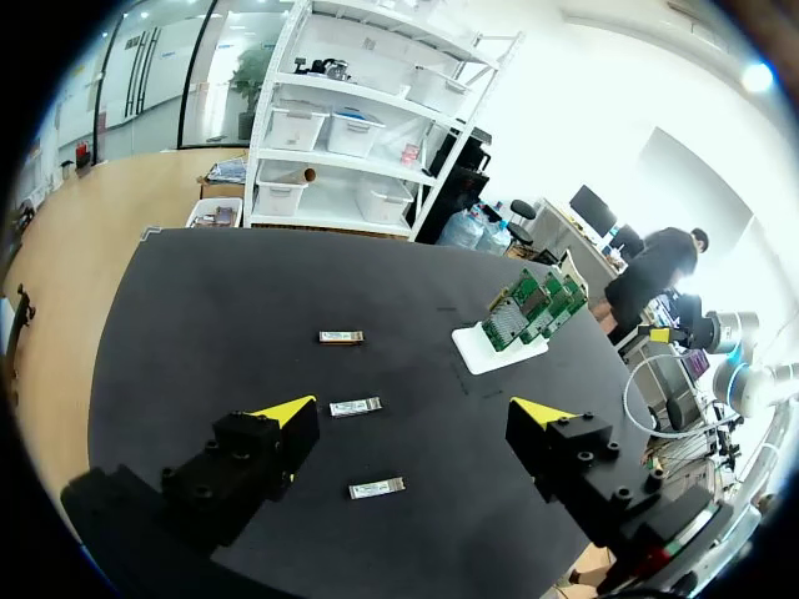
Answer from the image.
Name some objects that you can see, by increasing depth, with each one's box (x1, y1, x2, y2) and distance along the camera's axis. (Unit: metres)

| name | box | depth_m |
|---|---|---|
| green circuit board | [482, 270, 587, 351] | 0.325 |
| white plastic stand | [452, 322, 548, 374] | 0.400 |
| white storage bin | [265, 100, 330, 151] | 0.970 |
| white storage bin | [406, 66, 472, 115] | 1.108 |
| white storage bin | [186, 197, 242, 228] | 1.108 |
| cardboard box | [197, 177, 245, 198] | 1.146 |
| white storage bin | [327, 107, 385, 157] | 1.153 |
| white storage bin | [253, 161, 308, 216] | 1.245 |
| white storage bin | [356, 177, 413, 225] | 1.559 |
| large water bottle | [437, 208, 484, 250] | 1.816 |
| large water bottle | [476, 220, 512, 256] | 1.890 |
| black office chair | [507, 200, 536, 248] | 2.226 |
| black computer monitor | [569, 185, 617, 237] | 2.395 |

